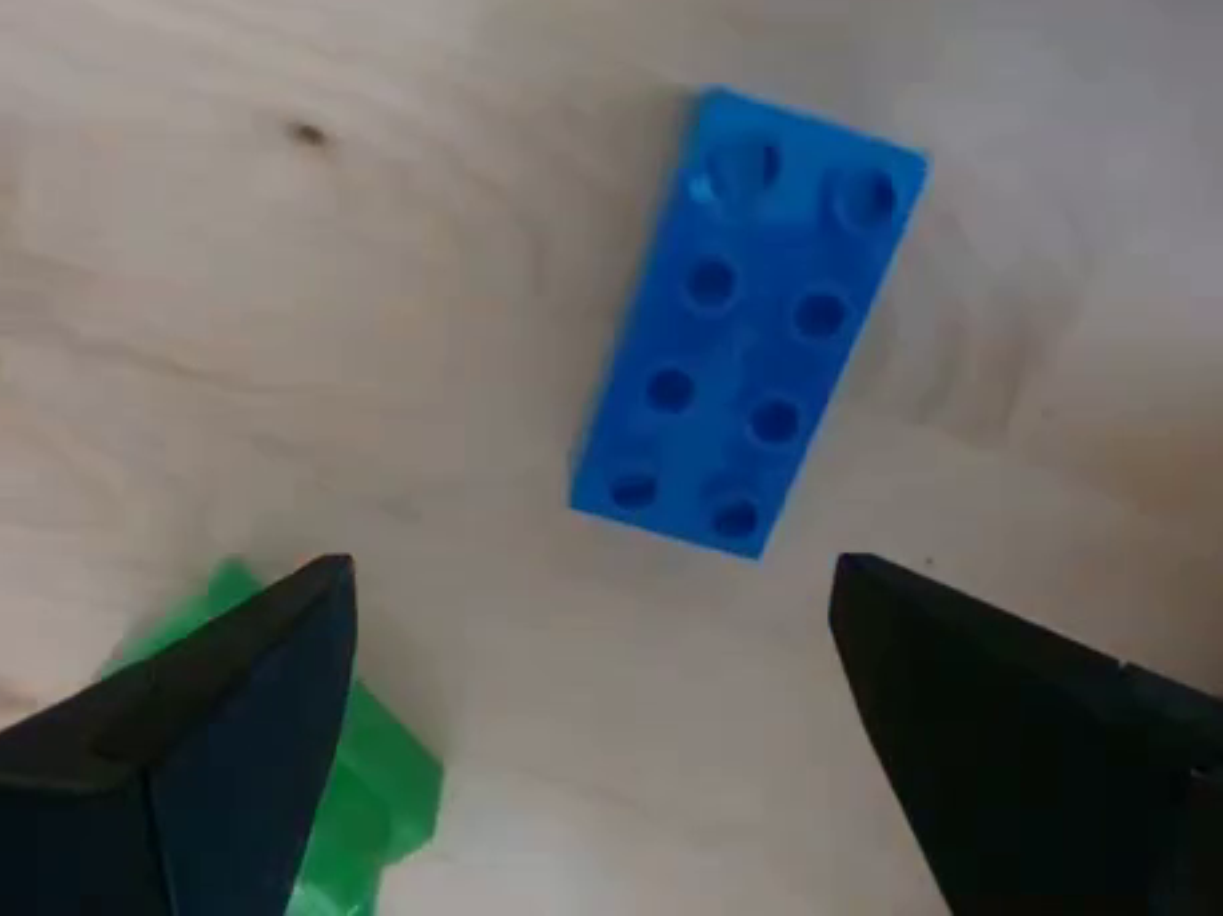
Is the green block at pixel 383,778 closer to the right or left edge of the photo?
left
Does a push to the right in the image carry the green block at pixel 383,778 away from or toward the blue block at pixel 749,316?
toward
